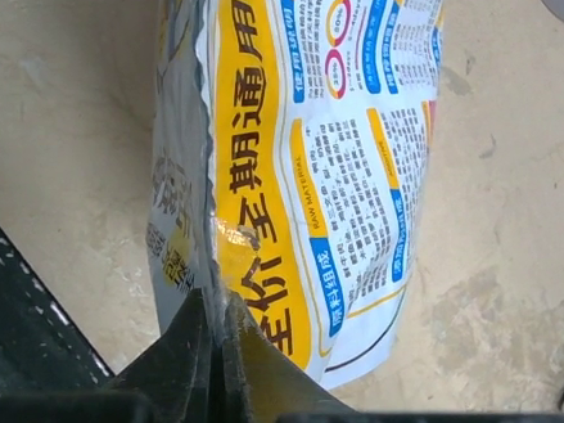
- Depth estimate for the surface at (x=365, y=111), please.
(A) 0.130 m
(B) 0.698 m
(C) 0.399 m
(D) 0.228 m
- D
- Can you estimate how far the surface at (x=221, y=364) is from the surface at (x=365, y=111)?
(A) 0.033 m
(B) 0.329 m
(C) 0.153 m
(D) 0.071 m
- C
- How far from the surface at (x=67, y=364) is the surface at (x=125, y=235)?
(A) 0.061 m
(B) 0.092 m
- B
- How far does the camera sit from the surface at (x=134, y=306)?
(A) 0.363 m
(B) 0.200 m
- A
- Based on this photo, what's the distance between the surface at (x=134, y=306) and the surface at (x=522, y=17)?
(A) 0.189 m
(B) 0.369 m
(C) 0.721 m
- B
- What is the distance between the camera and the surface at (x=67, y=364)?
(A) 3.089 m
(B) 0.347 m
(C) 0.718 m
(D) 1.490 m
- B
